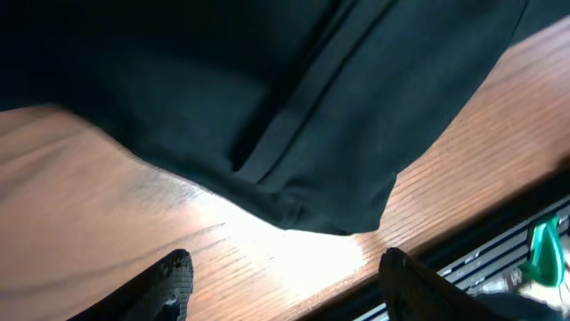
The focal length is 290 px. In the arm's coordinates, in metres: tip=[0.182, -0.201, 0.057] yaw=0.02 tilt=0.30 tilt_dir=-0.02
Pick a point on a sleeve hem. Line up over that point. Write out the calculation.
Sleeve hem: pixel (294, 169)
Where the gripper would land: (246, 168)
Offset right in the picture ≈ 0.026 m
Offset up in the picture ≈ -0.005 m
Picture right, in the arm's axes = (cos(yaw), sin(yaw)) = (cos(0.02), sin(0.02)) = (1.000, 0.020)
Picture up, in the arm's axes = (-sin(yaw), cos(yaw)) = (-0.020, 1.000)
Move = offset right × picture right + offset up × picture up = 0.026 × (1.000, 0.020) + (-0.005) × (-0.020, 1.000) = (0.026, -0.004) m
Goal = tip + move = (0.182, -0.201) + (0.026, -0.004) = (0.208, -0.205) m
Distance to move = √(0.026² + (-0.004)²) = 0.026 m
Already lined up (within 0.02 m)? 0.026 ≥ 0.02, so no
